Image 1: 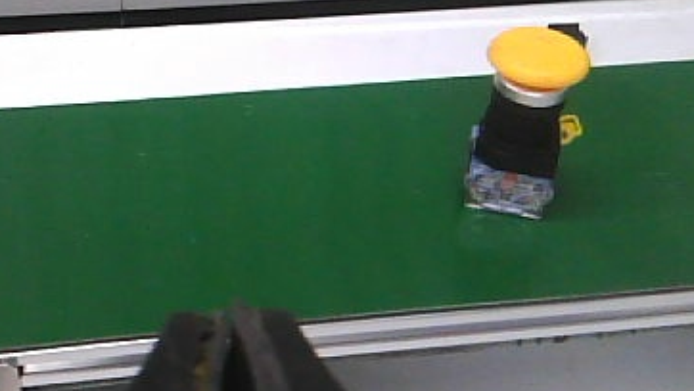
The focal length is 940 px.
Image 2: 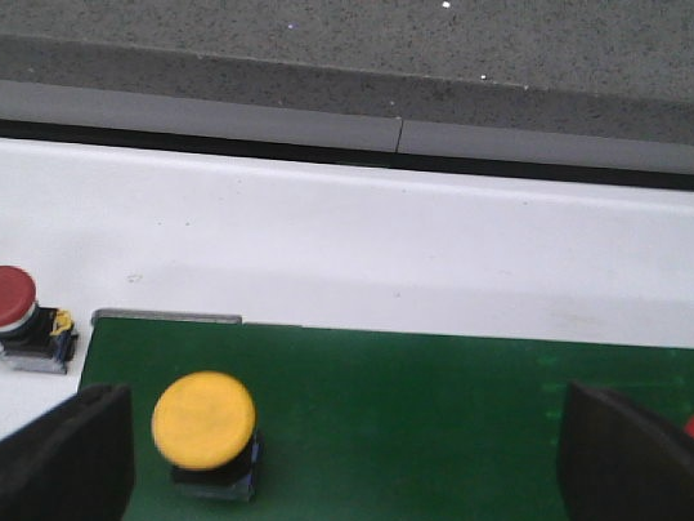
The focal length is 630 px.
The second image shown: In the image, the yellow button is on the left.
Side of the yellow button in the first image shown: right.
